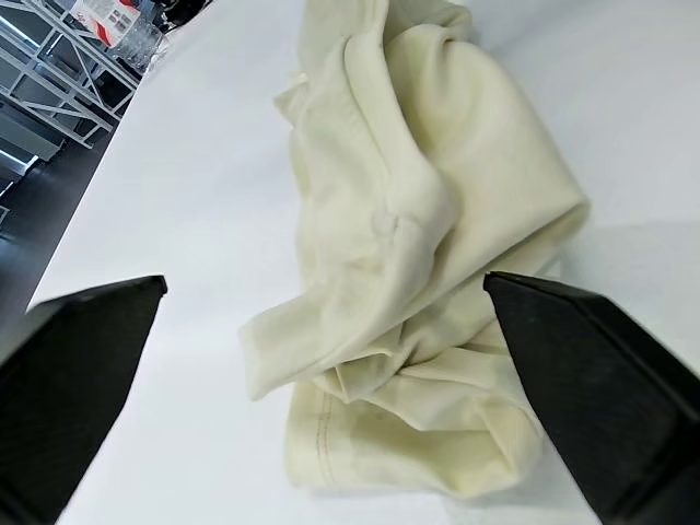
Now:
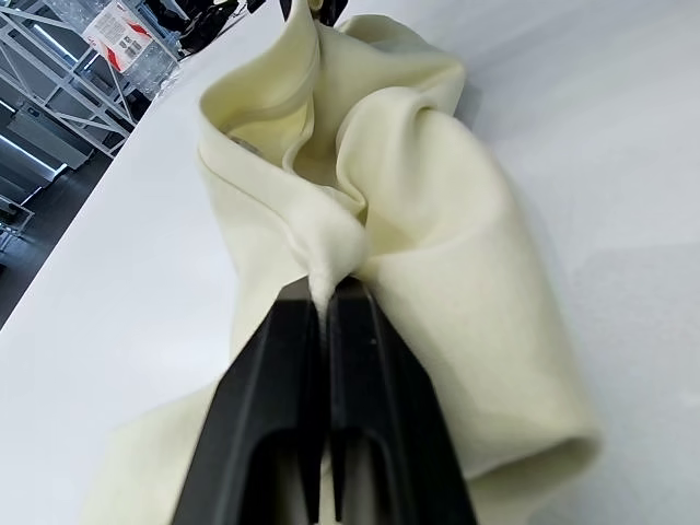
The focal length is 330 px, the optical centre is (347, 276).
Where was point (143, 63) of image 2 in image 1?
[133, 37]
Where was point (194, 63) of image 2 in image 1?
[182, 36]
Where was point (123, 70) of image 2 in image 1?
[113, 45]
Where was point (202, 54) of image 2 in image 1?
[189, 26]
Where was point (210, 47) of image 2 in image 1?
[195, 20]
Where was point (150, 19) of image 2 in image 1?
out of view
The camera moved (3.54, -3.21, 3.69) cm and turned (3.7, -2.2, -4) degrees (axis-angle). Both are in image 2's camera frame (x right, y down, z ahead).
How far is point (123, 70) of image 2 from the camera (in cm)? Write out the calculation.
Same point in image 1: (113, 45)
Lens distortion: small
Corrected for the turn = (113, 45) rotated by (-3.7, 2.2, 4) degrees = (155, 66)
Shift in x = 155 − 123 = 32 px
Pixels from centre = 155 − 347 = -192 px
Depth = (focal length × move right − pixels from centre × move ahead) / shift = (330 × 3.54 − (-192) × 3.69) / 32 = (1168.2 − (-708.48)) / 32 = 1876.68 / 32 = 58.6 cm
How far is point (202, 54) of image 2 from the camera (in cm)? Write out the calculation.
Same point in image 1: (189, 26)
Lens distortion: small
Corrected for the turn = (189, 26) rotated by (-3.7, 2.2, 4) degrees = (227, 52)
Shift in x = 227 − 202 = 25 px
Pixels from centre = 227 − 347 = -120 px
Depth = (focal length × move right − pixels from centre × move ahead) / shift = (330 × 3.54 − (-120) × 3.69) / 25 = (1168.2 − (-442.8)) / 25 = 1611 / 25 = 64.4 cm
